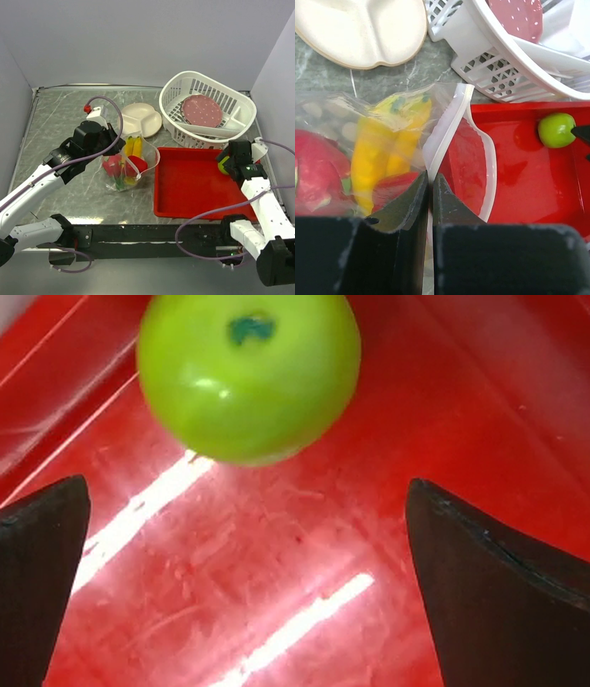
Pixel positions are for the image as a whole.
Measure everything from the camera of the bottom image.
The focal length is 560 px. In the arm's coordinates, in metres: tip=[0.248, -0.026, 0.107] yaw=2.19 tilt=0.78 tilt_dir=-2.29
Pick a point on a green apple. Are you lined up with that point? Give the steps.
Green apple: pixel (248, 352)
Going straight down, the gripper lands at: (278, 464)
Gap right in the image ≈ -0.004 m
Gap up in the image ≈ 0.037 m
Image right, in the arm's axes = (cos(yaw), sin(yaw)) = (cos(2.19), sin(2.19)) = (-0.580, 0.814)
Image up, in the arm's axes = (-sin(yaw), cos(yaw)) = (-0.814, -0.580)
Move = gap right × image right + gap up × image up = -0.004 × (-0.580, 0.814) + 0.037 × (-0.814, -0.580) = (-0.028, -0.025) m
New position = tip + move = (0.248, -0.026) + (-0.028, -0.025) = (0.220, -0.051) m
Distance to move = √((-0.028)² + (-0.025)²) = 0.038 m
Lined up (within 0.02 m)? 0.038 ≥ 0.02, so no
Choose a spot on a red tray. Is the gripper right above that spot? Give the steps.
Red tray: pixel (481, 299)
Going straight down, the gripper lands at: (278, 464)
Gap right in the image ≈ 0.070 m
Gap up in the image ≈ 0.059 m
Image right, in the arm's axes = (cos(yaw), sin(yaw)) = (cos(2.19), sin(2.19)) = (-0.580, 0.814)
Image up, in the arm's axes = (-sin(yaw), cos(yaw)) = (-0.814, -0.580)
Move = gap right × image right + gap up × image up = 0.070 × (-0.580, 0.814) + 0.059 × (-0.814, -0.580) = (-0.089, 0.023) m
New position = tip + move = (0.248, -0.026) + (-0.089, 0.023) = (0.159, -0.003) m
Distance to move = √((-0.089)² + 0.023²) = 0.092 m
Lined up (within 0.02 m)? 0.092 ≥ 0.02, so no
